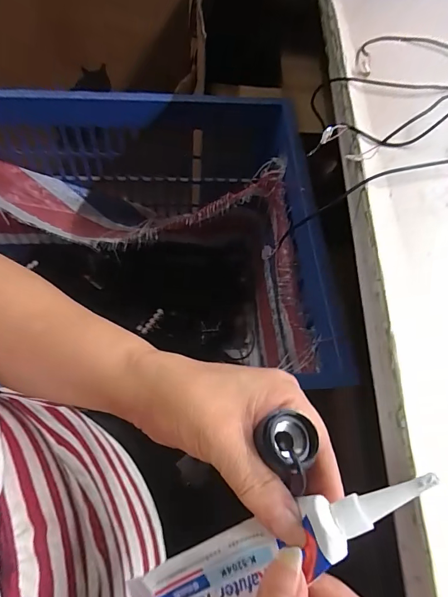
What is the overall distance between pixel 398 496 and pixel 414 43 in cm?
52.9

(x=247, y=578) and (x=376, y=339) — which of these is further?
(x=376, y=339)

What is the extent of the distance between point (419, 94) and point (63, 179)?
0.772 meters

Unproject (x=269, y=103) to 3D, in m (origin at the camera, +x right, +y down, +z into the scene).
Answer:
(0.093, -0.399, 0.855)

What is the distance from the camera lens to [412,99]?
0.431 meters

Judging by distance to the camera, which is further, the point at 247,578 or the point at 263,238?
the point at 263,238

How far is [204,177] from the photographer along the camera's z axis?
974mm

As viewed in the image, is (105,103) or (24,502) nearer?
(24,502)

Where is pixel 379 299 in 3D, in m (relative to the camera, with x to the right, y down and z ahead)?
(0.116, 0.002, 0.296)

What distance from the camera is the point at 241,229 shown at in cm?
110.1

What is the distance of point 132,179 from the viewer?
0.963 metres

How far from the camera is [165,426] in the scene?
189mm

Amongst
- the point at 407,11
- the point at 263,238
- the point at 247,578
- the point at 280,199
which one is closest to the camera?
the point at 247,578

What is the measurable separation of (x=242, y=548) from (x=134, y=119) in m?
0.843

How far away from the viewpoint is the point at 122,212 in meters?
1.021

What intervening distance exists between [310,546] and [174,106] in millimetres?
833

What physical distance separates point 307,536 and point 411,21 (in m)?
0.673

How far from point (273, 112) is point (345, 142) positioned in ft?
1.710

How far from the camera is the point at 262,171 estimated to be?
33.68 inches

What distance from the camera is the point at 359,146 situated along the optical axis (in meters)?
0.396

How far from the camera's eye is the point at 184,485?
333 millimetres

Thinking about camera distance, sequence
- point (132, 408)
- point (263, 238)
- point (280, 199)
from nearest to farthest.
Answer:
point (132, 408) < point (280, 199) < point (263, 238)

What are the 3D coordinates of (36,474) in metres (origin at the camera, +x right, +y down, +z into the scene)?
(-0.120, 0.113, 0.239)
